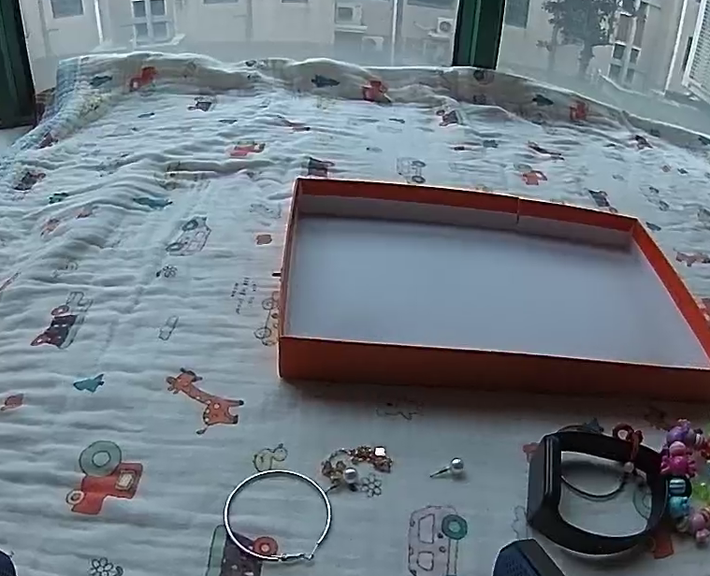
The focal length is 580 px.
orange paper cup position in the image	not visible
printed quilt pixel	(159, 310)
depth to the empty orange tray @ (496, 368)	31.1 centimetres
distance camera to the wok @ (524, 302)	not visible
